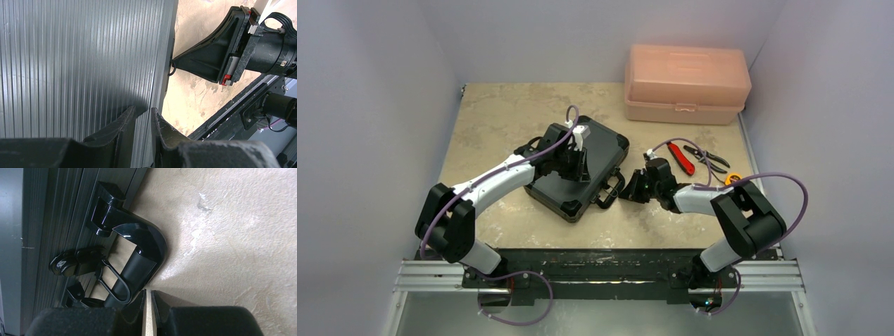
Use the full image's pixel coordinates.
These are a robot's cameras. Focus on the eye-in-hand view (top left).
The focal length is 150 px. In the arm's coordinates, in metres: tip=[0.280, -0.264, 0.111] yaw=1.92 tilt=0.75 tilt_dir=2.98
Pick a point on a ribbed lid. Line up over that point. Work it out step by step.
Ribbed lid: at (70, 52)
Spot straight below the gripper: (140, 107)
Offset right in the picture ~ -0.059 m
Offset up in the picture ~ 0.054 m
Picture right, in the arm's axes = (cos(yaw), sin(yaw)) = (cos(1.92), sin(1.92)) = (-0.342, 0.940)
Picture up, in the arm's axes = (-sin(yaw), cos(yaw)) = (-0.940, -0.342)
Move = offset right * picture right + offset up * picture up = -0.059 * (-0.342, 0.940) + 0.054 * (-0.940, -0.342) = (-0.031, -0.074) m
New position = tip + move = (0.280, -0.264) + (-0.031, -0.074) = (0.249, -0.338) m
Distance to move = sqrt((-0.031)**2 + (-0.074)**2) = 0.080 m
Lined up already (within 0.02 m)? 0.080 >= 0.02, so no
